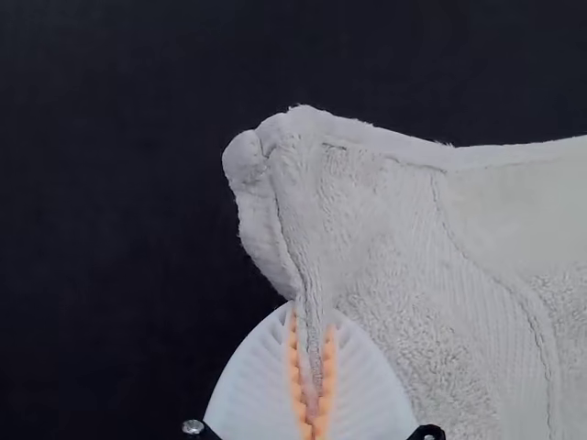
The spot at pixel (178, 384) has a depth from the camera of 15cm.
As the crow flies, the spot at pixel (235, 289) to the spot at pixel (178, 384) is 4cm.
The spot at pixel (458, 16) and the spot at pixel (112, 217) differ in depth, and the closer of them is the spot at pixel (112, 217).
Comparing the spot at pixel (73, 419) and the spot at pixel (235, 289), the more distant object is the spot at pixel (235, 289).
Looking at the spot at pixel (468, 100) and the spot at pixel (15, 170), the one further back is the spot at pixel (468, 100).
